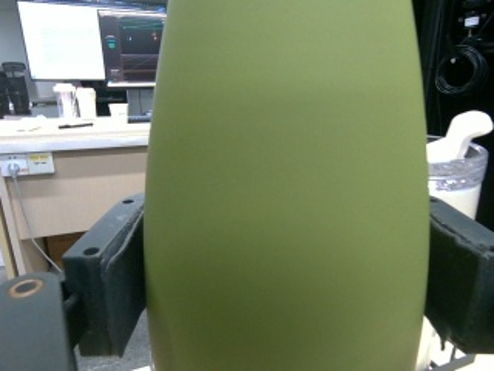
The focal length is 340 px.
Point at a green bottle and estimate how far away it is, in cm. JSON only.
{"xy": [287, 224], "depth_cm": 6.0}
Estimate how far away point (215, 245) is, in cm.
6.2
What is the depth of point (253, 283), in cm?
6.2
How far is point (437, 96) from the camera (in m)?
1.307
